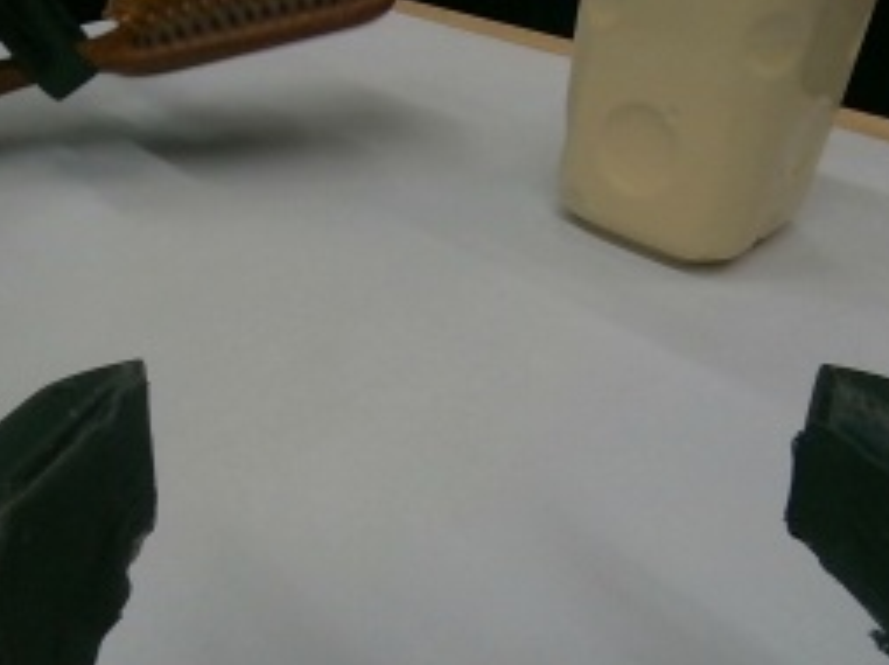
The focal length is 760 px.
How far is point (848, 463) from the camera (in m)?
0.083
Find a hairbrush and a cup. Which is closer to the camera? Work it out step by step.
Hairbrush: pixel (218, 1), depth ≈ 32.2 cm
Cup: pixel (722, 22), depth ≈ 23.2 cm
Comparison: 23.2 < 32.2
Closer: cup
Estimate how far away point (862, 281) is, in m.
0.282
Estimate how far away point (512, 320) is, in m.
0.263
